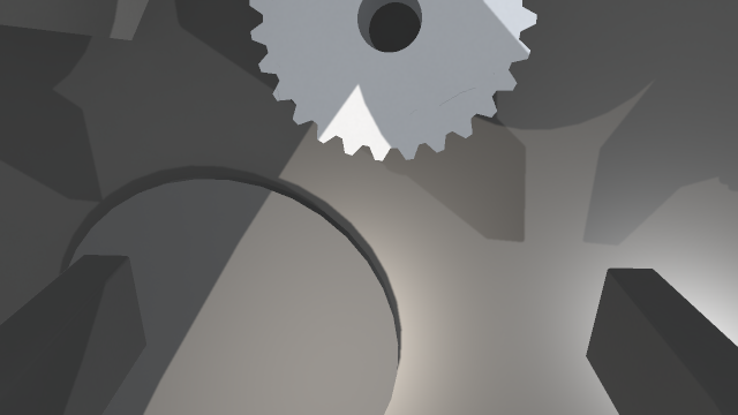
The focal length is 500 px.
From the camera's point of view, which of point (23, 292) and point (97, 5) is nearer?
point (97, 5)

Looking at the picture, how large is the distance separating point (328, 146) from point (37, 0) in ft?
0.209

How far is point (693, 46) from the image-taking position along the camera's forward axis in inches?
4.36

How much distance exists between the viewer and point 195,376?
0.458 ft

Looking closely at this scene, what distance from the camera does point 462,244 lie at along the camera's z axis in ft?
0.417

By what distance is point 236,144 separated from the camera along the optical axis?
12.6 cm

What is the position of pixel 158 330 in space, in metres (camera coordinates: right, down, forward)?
(-0.057, 0.034, 0.137)

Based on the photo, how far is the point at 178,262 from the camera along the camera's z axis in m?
0.131

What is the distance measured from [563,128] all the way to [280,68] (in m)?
0.067

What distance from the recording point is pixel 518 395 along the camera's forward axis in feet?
0.448

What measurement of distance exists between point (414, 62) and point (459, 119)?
14 millimetres

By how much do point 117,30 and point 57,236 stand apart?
0.060 meters

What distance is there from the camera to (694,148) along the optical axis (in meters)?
0.116

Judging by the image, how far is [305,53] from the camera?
0.312 ft

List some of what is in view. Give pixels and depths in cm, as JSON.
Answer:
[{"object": "coaster", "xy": [248, 304], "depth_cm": 13.2}, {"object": "gear", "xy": [394, 83], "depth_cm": 9.5}]

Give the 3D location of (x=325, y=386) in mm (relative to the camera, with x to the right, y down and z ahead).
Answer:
(-12, 49, 137)

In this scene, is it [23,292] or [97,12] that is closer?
[97,12]
